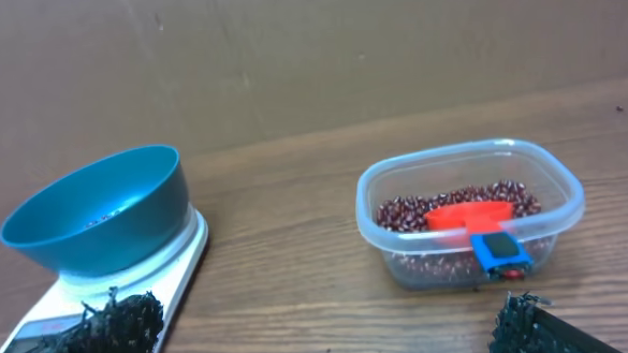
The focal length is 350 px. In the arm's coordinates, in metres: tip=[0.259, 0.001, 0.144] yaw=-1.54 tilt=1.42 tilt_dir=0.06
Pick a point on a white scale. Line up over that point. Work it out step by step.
White scale: pixel (161, 274)
Where the gripper would land: below the image
Gap right in the image ≈ -0.199 m
Gap up in the image ≈ 0.173 m
Image right, in the arm's axes = (cos(yaw), sin(yaw)) = (cos(-1.54), sin(-1.54)) = (0.031, -1.000)
Image up, in the arm's axes = (-sin(yaw), cos(yaw)) = (1.000, 0.031)
Move = gap right · image right + gap up · image up = -0.199 · (0.031, -1.000) + 0.173 · (1.000, 0.031) = (0.167, 0.204) m
New position = tip + move = (0.259, 0.001) + (0.167, 0.204) = (0.426, 0.205) m
Length of the move = √(0.167² + 0.204²) = 0.264 m
Lined up before the move (within 0.02 m)? 0.264 ≥ 0.02, so no
